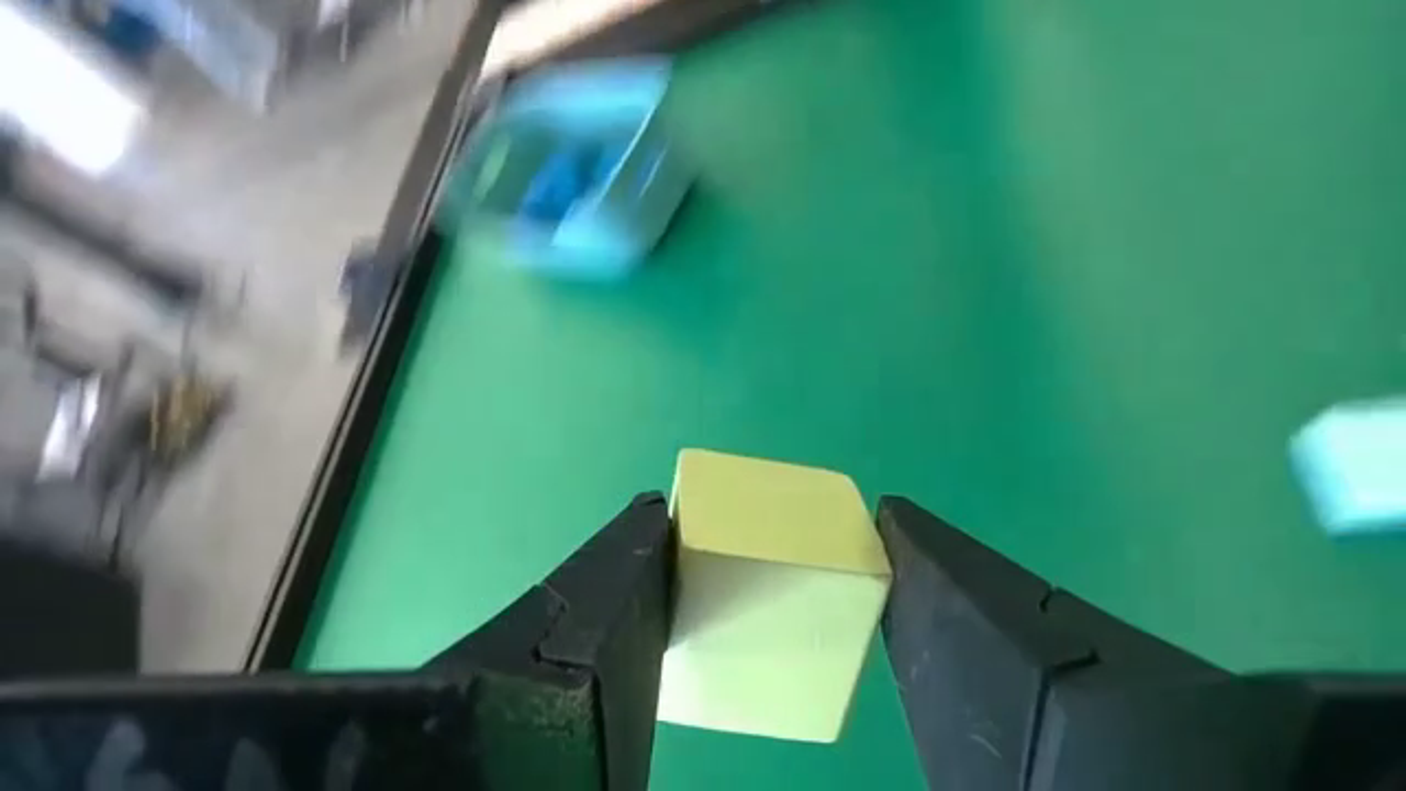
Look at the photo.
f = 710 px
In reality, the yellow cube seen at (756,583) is 2.7 cm wide.
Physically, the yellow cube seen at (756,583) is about 4.0 cm in length.
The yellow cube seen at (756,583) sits 8.9 cm from the camera.
